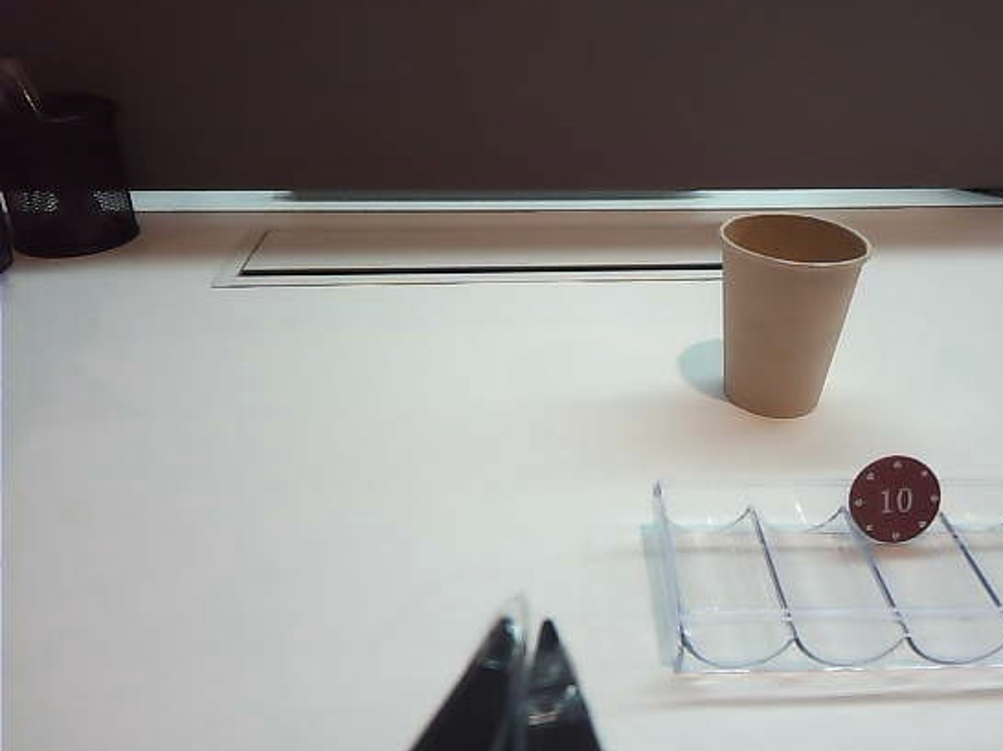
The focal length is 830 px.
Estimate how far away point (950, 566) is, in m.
0.339
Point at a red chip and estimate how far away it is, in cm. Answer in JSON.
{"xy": [895, 491], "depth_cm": 34.6}
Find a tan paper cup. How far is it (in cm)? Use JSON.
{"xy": [774, 336], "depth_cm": 42.2}
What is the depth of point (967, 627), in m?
0.310
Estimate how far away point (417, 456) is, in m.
0.399
